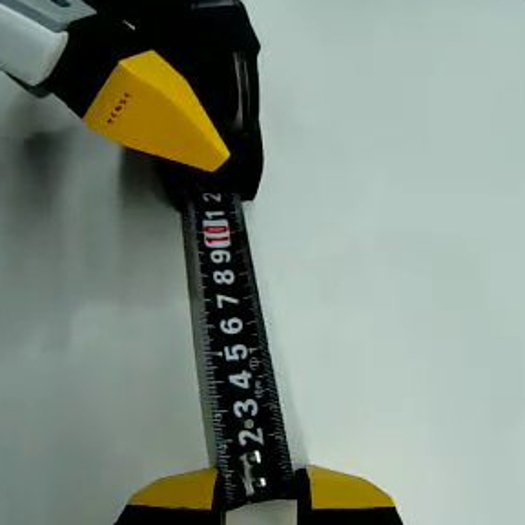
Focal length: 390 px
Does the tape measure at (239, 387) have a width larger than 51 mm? No.
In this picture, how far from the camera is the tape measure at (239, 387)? Approximately 0.12 m.
